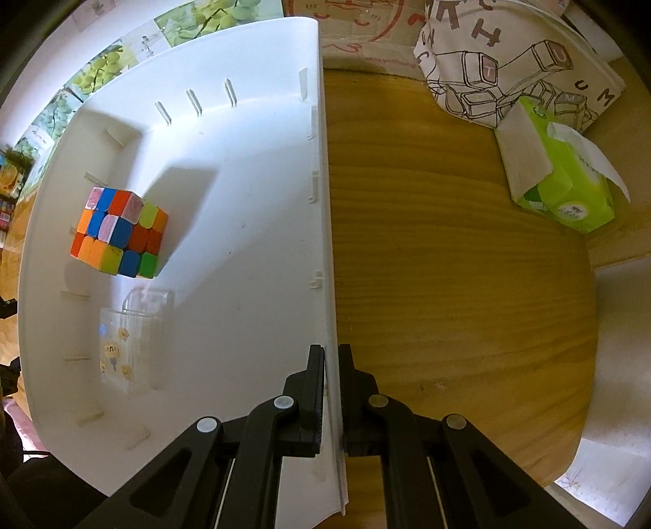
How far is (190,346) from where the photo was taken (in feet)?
0.52

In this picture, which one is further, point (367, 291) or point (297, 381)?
point (367, 291)

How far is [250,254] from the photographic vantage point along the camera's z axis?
0.16 m

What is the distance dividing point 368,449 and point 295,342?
0.327ft

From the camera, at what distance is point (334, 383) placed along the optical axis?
0.277 feet

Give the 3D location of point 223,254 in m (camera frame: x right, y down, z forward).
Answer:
(-0.073, -0.022, 0.163)

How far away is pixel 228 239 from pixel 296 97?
0.14 meters

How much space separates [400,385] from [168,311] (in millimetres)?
179

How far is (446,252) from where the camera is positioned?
0.18 meters

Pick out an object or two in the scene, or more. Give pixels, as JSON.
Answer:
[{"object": "white bin", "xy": [322, 204]}]

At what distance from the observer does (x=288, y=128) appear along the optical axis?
177mm

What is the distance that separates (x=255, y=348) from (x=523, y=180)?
0.861 ft

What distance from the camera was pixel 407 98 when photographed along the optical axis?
0.19 metres

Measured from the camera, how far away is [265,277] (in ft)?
0.53

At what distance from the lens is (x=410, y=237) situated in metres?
0.18

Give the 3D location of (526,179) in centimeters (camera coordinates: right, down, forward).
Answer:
(17.5, -9.5, 15.6)

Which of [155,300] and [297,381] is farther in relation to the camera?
[155,300]
